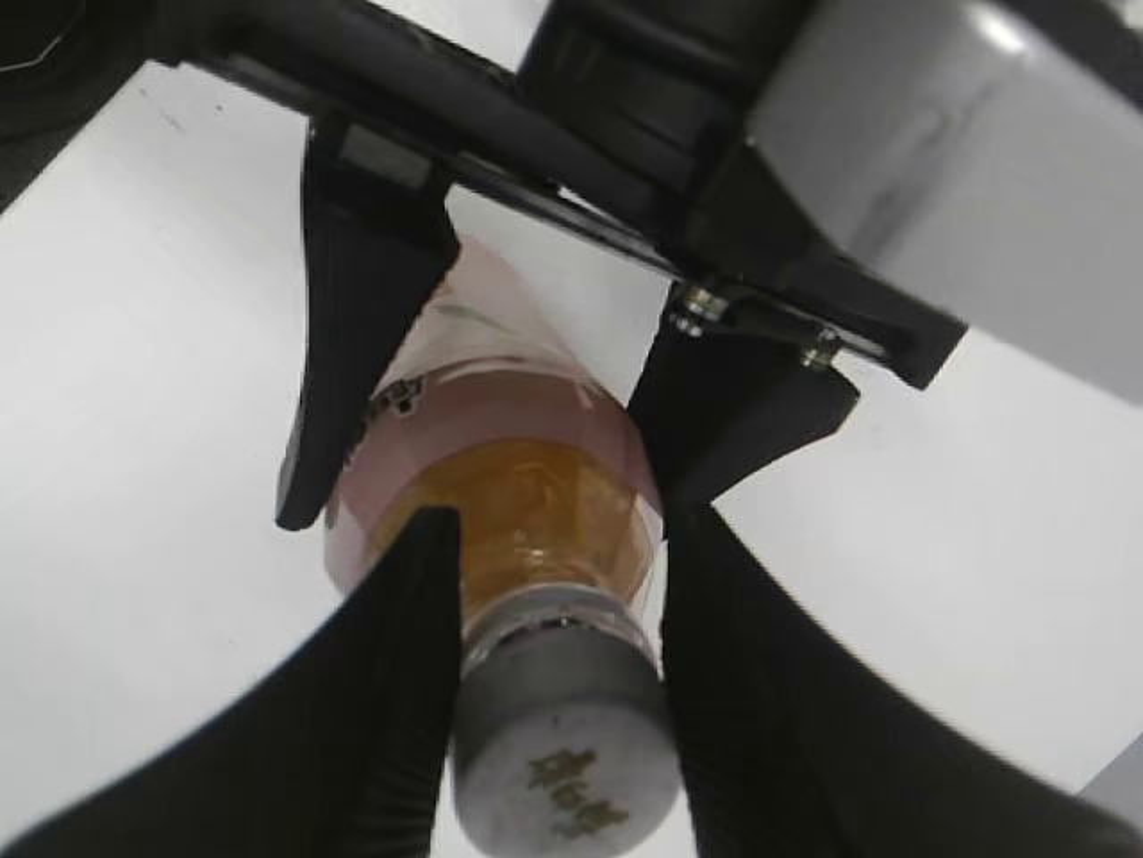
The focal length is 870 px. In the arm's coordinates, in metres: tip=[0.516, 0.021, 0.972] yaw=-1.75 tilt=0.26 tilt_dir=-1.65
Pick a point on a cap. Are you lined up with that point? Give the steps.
Cap: pixel (563, 760)
Where the gripper would land: (567, 581)
Offset right in the image ≈ -0.007 m
Offset up in the image ≈ -0.004 m
Image right, in the arm's axes = (cos(yaw), sin(yaw)) = (cos(-1.75), sin(-1.75)) = (-0.178, -0.984)
Image up, in the arm's axes = (-sin(yaw), cos(yaw)) = (0.984, -0.178)
Move = offset right × image right + offset up × image up = -0.007 × (-0.178, -0.984) + (-0.004) × (0.984, -0.178) = (-0.003, 0.008) m
New position = tip + move = (0.516, 0.021) + (-0.003, 0.008) = (0.513, 0.029) m
Distance to move = √((-0.003)² + 0.008²) = 0.009 m
Lined up (within 0.02 m)? 0.009 < 0.02, so yes
